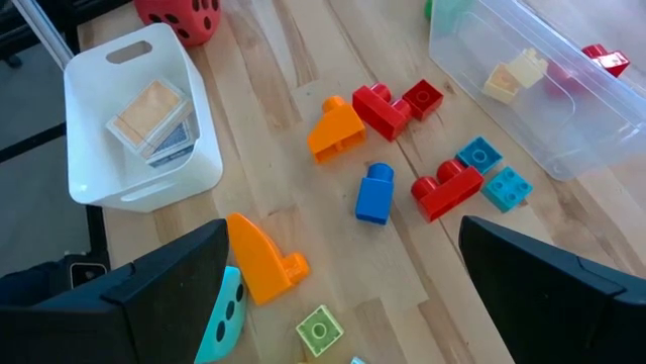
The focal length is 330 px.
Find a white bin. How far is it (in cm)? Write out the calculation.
Location: (113, 180)
Opposite edges: (114, 41), (153, 209)
Apparent span = sqrt((153 - 114)^2 + (209 - 41)^2) = 172 px
Physical span: about 20.6 cm
Distance from the camera = focal length * physical span / apparent span = 330 * 20.6 / 172 = 39.5 cm
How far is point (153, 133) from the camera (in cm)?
38.0
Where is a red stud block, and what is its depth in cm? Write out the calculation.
Location: (440, 196)
Opposite edges: (418, 204), (474, 168)
Apparent span = sqrt((474 - 418)^2 + (204 - 168)^2) = 67 px
Physical span: about 6.4 cm
Distance from the camera = focal length * physical span / apparent span = 330 * 6.4 / 67 = 31.5 cm
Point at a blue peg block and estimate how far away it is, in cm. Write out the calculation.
Location: (478, 156)
Opposite edges: (468, 145), (490, 168)
Apparent span = sqrt((490 - 468)^2 + (168 - 145)^2) = 32 px
Physical span: about 3.2 cm
Distance from the camera = focal length * physical span / apparent span = 330 * 3.2 / 32 = 33.0 cm
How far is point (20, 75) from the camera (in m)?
1.76
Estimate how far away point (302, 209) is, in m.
0.36
